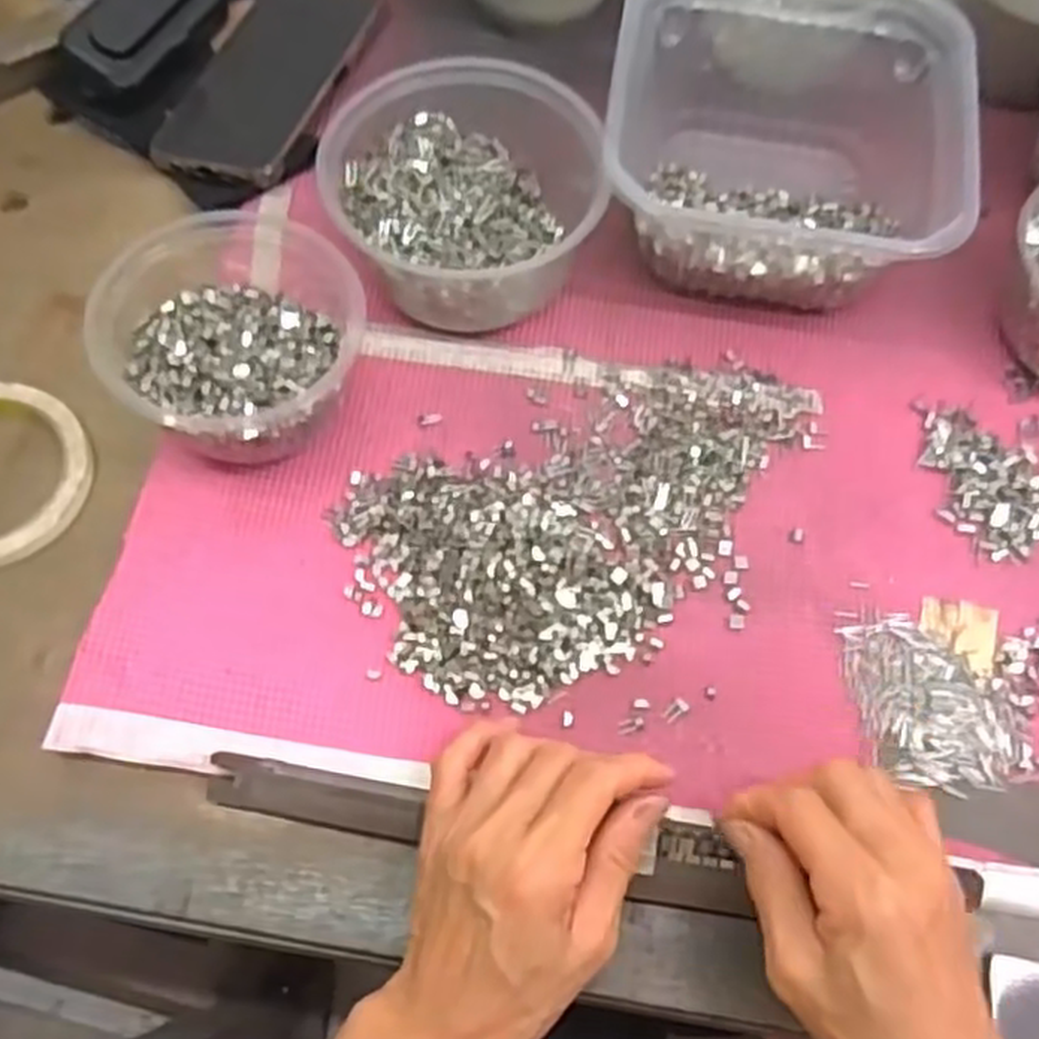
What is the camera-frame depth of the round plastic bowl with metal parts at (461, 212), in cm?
47.4
